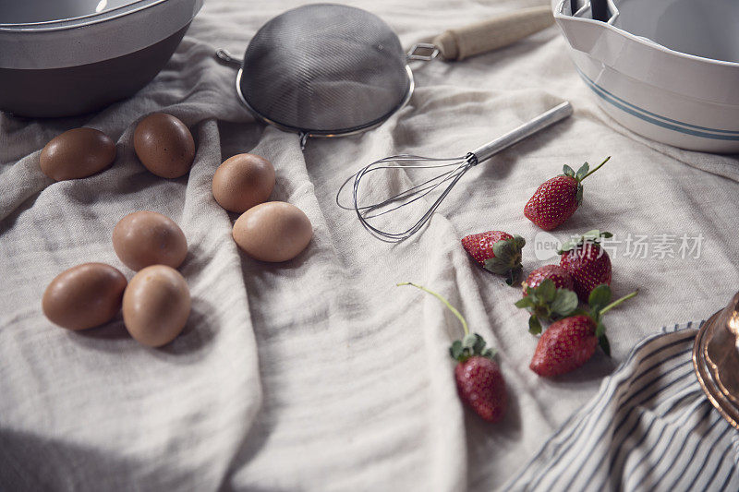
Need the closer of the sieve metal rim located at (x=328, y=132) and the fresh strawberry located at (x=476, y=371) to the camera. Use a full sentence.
Depth-wise, of the sieve metal rim located at (x=328, y=132) and the fresh strawberry located at (x=476, y=371), the nearer is the fresh strawberry.

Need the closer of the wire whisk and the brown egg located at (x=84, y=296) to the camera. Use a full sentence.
Depth-wise, of the wire whisk and the brown egg located at (x=84, y=296), the nearer is the brown egg.

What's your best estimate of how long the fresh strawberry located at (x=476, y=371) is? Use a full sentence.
The longest side of the fresh strawberry located at (x=476, y=371) is approximately 9.3 cm.

